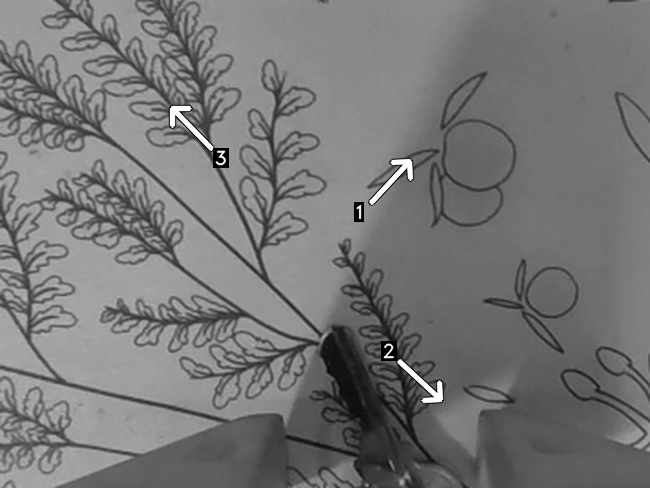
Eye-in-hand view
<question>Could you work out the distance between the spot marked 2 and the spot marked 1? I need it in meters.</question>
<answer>Straight line: 0.032m.</answer>
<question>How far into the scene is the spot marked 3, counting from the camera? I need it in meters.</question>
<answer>0.087m, roughly.</answer>
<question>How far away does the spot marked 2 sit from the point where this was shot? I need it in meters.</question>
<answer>I'd estimate 0.095m.</answer>
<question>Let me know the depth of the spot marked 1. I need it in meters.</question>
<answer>The camera is 0.088m from the spot marked 1.</answer>
